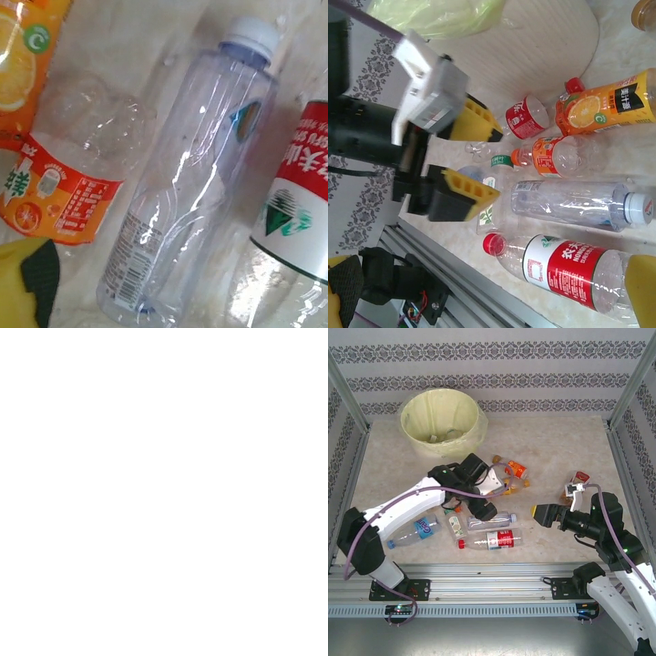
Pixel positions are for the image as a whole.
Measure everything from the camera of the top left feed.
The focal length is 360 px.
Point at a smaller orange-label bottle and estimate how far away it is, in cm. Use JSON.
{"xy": [60, 192], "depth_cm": 17.7}
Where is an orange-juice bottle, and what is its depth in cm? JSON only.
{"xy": [2, 42], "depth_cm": 17.5}
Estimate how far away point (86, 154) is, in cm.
18.0
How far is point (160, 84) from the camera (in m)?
0.238
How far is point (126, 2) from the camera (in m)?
0.236
